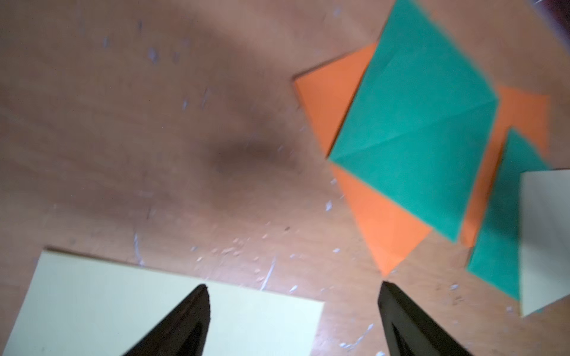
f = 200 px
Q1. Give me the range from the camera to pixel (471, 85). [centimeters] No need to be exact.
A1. Approx. 24 centimetres.

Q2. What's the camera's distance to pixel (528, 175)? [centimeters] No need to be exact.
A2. Approx. 28 centimetres.

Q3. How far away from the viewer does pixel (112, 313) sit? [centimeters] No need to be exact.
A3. Approx. 13 centimetres.

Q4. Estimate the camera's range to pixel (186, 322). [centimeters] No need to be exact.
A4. Approx. 7 centimetres.

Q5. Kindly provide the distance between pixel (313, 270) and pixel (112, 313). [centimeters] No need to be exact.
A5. Approx. 14 centimetres.

